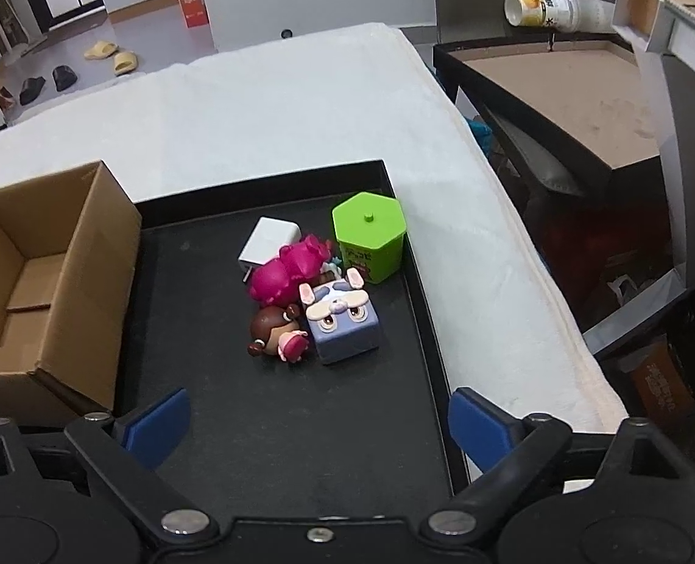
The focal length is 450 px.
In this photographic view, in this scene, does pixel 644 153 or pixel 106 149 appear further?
pixel 106 149

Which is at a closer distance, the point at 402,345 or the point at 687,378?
the point at 402,345

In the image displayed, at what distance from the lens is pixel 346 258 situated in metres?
0.335

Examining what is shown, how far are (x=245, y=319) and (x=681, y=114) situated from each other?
0.362 meters

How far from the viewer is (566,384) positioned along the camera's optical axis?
27.9cm

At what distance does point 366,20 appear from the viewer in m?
1.474

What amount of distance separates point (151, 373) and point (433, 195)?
27.8cm

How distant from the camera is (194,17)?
1.826m

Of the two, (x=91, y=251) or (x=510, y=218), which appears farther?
(x=510, y=218)

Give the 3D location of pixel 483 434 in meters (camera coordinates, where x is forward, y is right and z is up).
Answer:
(0.111, 0.036, -0.040)

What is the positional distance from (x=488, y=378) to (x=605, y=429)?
8.9 cm

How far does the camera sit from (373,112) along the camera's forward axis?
1.597ft

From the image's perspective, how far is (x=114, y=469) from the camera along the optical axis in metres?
0.065

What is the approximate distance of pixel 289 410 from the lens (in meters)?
0.292

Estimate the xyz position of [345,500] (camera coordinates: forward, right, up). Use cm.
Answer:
(25.4, 0.0, -13.3)

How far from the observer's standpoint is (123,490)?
60 mm

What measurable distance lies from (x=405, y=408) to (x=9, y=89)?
2.656m

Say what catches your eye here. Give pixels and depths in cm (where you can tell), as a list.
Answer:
- purple-grey rabbit cube (344, 323): 28.8 cm
- brown-haired doll (275, 335): 30.0 cm
- open empty cardboard box (27, 295): 35.1 cm
- white charger (269, 241)
- tipped cup (545, 10): 60.0 cm
- black tray (283, 429): 28.4 cm
